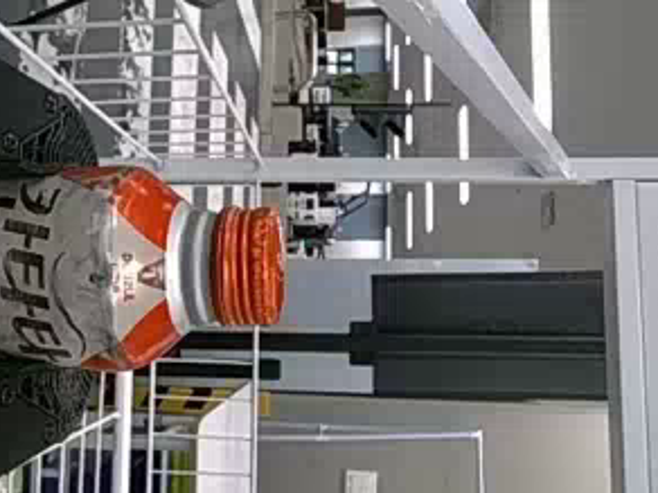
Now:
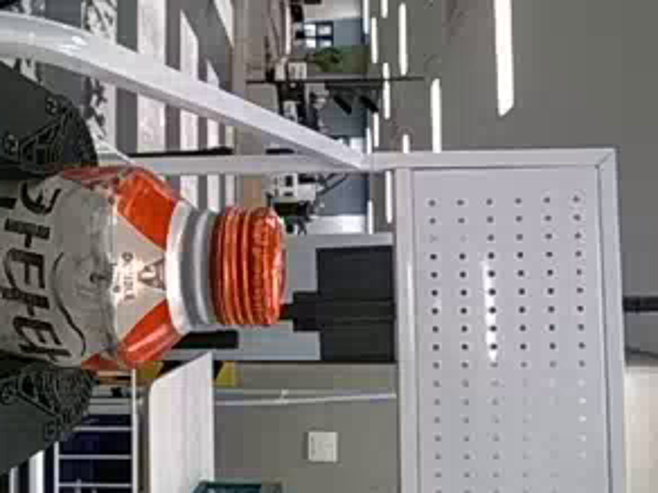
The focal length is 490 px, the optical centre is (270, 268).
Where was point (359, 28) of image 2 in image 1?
[381, 55]
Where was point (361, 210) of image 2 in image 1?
[379, 235]
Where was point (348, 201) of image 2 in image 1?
[365, 226]
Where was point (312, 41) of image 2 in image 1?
[333, 67]
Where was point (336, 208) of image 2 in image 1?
[354, 232]
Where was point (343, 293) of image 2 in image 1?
[397, 324]
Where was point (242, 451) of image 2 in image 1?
[274, 488]
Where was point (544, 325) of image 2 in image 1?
out of view
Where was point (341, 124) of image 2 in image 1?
[367, 149]
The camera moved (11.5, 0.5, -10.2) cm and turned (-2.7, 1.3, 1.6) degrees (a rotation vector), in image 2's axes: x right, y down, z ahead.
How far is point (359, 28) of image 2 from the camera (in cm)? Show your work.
Same point in image 1: (381, 55)
Lens distortion: small
Corrected for the turn = (381, 55) rotated by (2.7, -1.3, -1.6) degrees = (365, 25)
Shift in x = 365 - 359 = 6 px, too small to triangulate
Depth by eye ≈ 870.3 cm
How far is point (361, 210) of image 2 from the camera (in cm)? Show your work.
Same point in image 1: (379, 235)
Lens distortion: small
Corrected for the turn = (379, 235) rotated by (2.7, -1.3, -1.6) degrees = (367, 209)
Shift in x = 367 - 361 = 6 px, too small to triangulate
Depth by eye ≈ 824.1 cm
